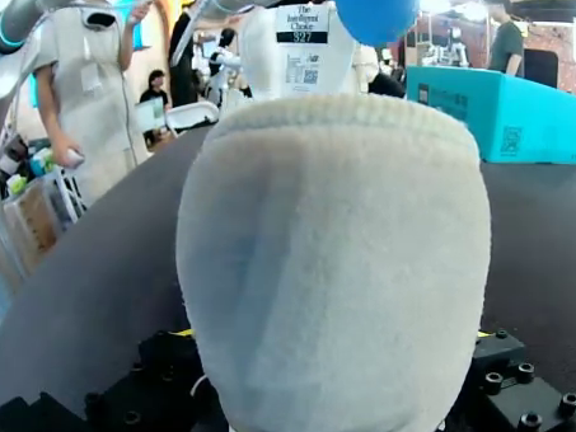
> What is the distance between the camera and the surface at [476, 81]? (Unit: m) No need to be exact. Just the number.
0.30
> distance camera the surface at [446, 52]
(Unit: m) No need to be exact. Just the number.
3.34
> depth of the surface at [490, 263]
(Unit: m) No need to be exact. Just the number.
0.15
